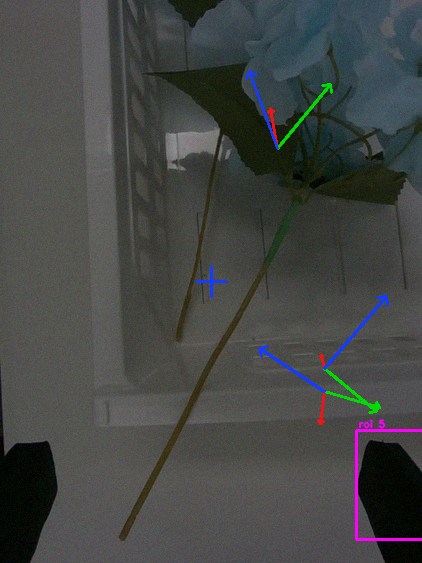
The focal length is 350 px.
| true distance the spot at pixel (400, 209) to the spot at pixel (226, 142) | 5.9 in. |
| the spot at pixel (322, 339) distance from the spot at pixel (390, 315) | 2.2 in. |
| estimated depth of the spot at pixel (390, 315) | 10.4 in. |
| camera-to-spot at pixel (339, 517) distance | 10.3 in. |
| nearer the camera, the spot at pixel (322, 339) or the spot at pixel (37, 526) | The spot at pixel (37, 526). |
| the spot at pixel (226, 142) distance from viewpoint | 11.1 in. |
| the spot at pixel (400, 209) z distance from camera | 10.7 in. |
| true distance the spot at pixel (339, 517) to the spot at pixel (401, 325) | 6.1 in. |
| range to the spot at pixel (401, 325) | 10.3 in. |
